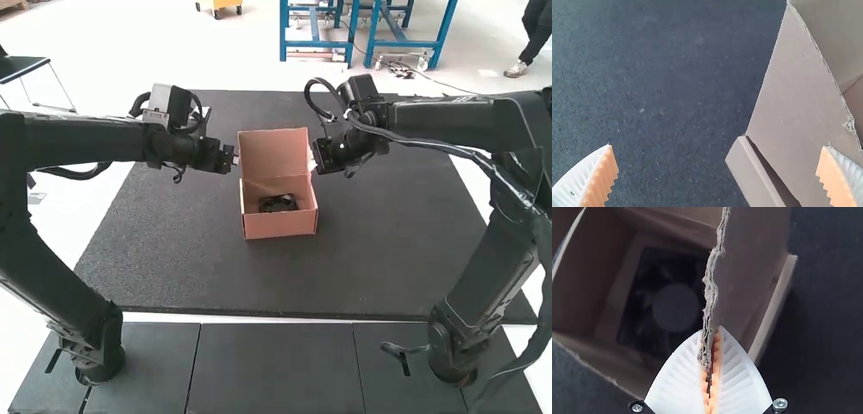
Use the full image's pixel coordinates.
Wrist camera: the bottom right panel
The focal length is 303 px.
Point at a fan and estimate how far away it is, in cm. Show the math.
Position in the image: (670, 306)
Edge pixels: (653, 355), (679, 253)
Size in pixels = sqrt((679 - 653)^2 + (355 - 253)^2) = 105 px
Real size ≈ 10.0 cm
Distance from the camera = focal length * real size / size in pixels = 303 * 10.0 / 105 = 28.9 cm
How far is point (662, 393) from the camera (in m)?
0.107
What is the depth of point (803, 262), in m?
0.265
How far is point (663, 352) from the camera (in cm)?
27.1
